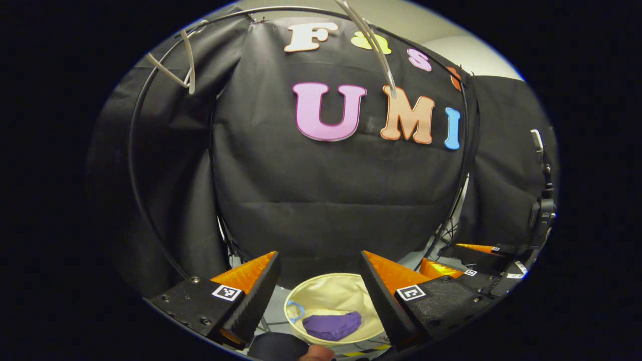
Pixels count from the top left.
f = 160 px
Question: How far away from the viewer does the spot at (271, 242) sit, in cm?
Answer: 69.6 cm

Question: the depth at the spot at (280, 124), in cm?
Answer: 54.7 cm

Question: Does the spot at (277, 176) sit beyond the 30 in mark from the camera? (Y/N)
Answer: N

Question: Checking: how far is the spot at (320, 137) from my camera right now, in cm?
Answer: 58.6 cm

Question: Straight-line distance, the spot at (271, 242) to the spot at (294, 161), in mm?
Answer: 445 mm

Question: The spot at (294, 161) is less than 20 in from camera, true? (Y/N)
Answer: N

